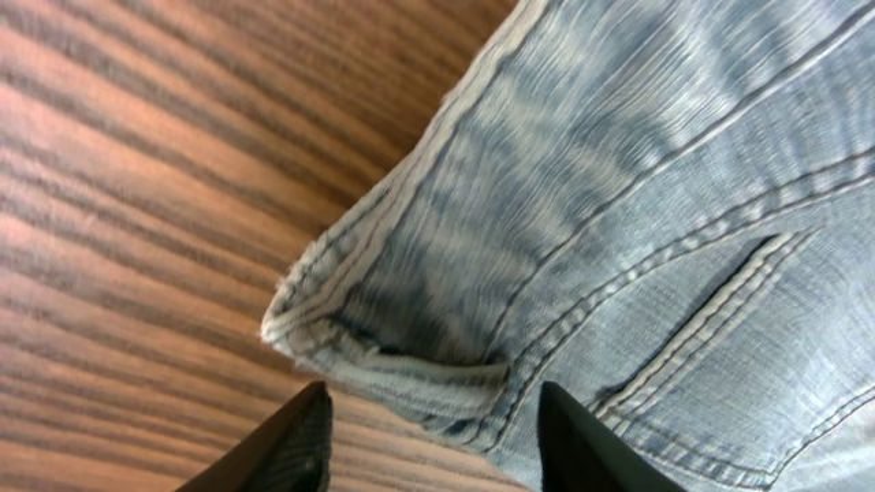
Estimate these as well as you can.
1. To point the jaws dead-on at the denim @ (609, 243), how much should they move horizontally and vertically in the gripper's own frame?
3 cm to the right and 4 cm up
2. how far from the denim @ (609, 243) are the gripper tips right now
~5 cm
